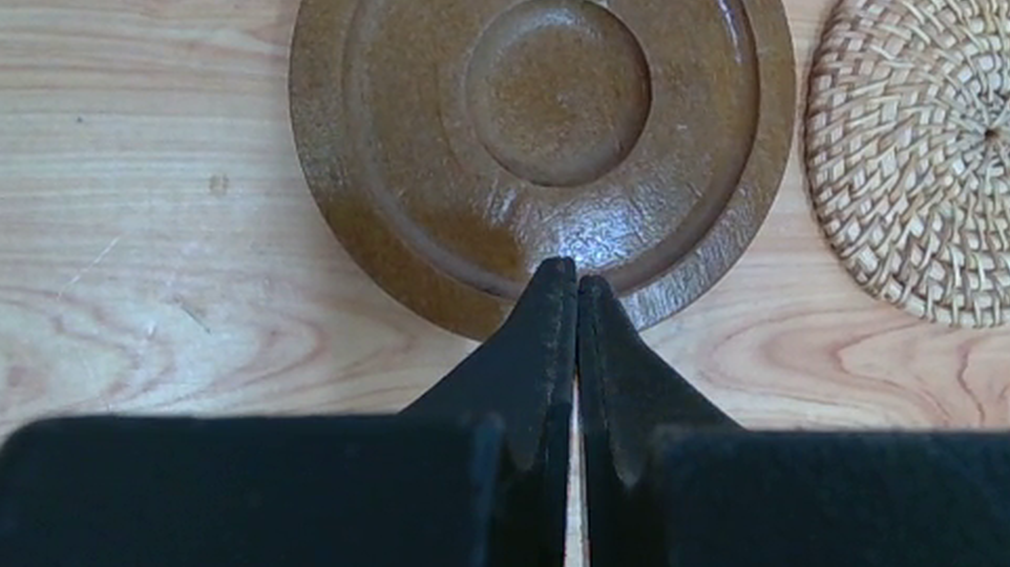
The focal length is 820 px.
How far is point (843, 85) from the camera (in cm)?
19.8
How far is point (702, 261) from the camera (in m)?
0.183
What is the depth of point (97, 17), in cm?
15.5
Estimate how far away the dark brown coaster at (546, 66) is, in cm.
17.7
